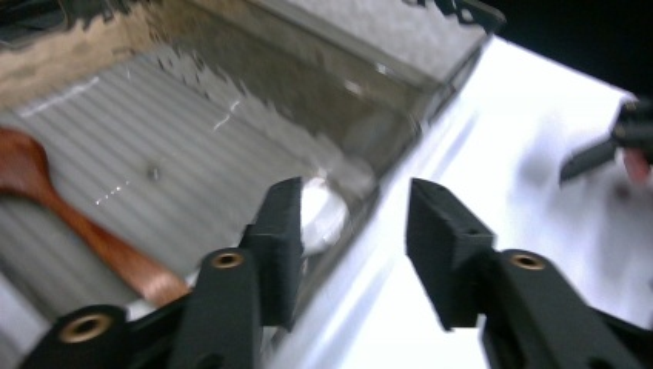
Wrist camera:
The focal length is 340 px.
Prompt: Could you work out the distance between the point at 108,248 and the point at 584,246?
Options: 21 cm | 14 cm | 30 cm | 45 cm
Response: 30 cm

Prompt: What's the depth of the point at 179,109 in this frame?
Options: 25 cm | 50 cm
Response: 25 cm

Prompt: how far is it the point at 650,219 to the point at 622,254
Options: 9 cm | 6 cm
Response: 6 cm

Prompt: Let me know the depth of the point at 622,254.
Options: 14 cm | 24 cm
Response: 24 cm

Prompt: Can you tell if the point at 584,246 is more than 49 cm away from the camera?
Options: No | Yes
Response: No

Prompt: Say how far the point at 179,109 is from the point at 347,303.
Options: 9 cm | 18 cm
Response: 18 cm

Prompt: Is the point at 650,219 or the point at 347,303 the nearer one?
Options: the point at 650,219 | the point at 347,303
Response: the point at 347,303

